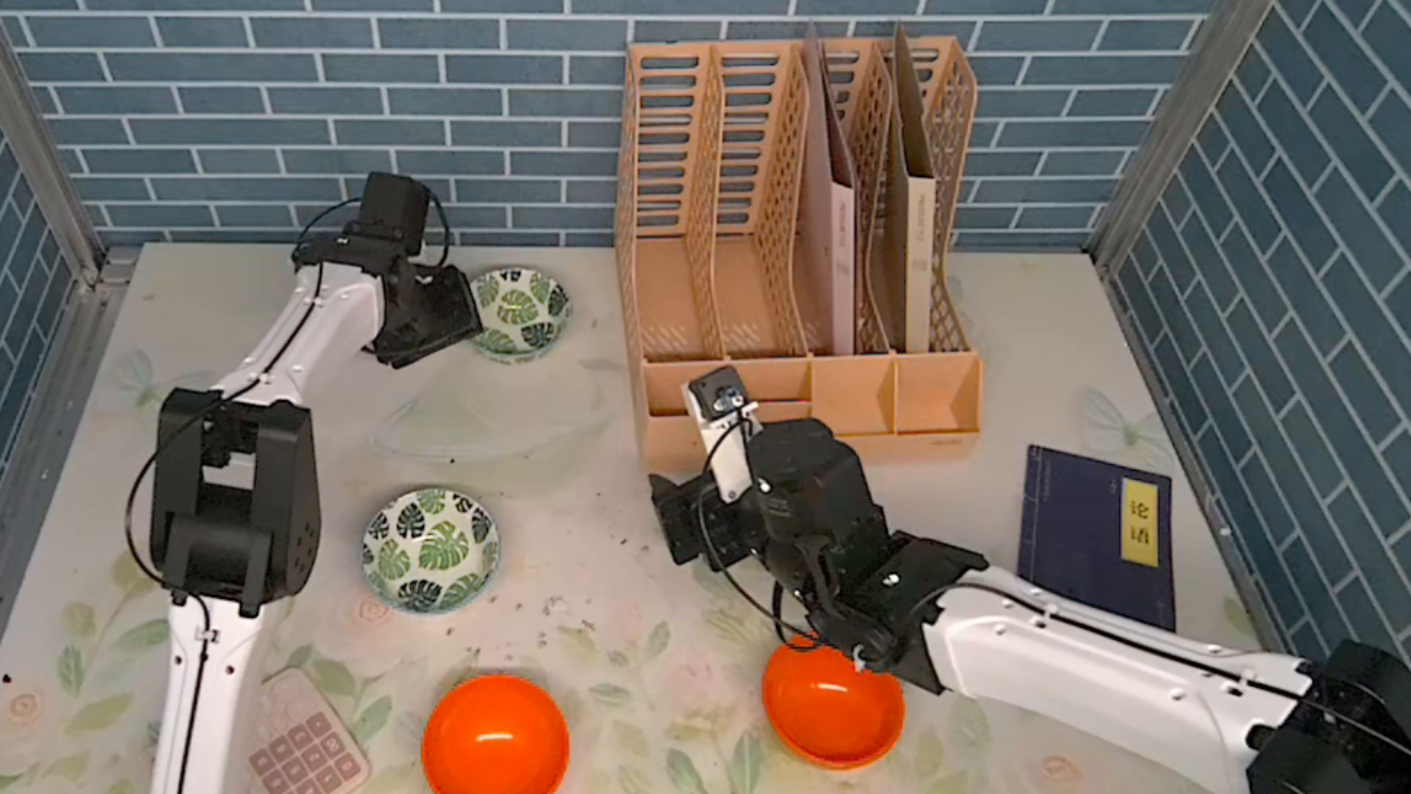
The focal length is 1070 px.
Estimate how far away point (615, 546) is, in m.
1.004
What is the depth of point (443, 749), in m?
0.827
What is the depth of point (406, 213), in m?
0.922
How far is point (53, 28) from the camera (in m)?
1.042
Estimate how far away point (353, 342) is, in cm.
78.4
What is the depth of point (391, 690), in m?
0.909
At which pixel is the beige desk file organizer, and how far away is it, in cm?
(772, 198), 117.1 cm
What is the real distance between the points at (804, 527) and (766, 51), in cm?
56.2
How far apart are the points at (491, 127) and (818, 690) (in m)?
0.642
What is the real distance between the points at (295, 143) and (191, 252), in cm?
18.9
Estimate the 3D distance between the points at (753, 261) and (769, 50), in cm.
26.6
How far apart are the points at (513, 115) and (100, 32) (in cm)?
41.3
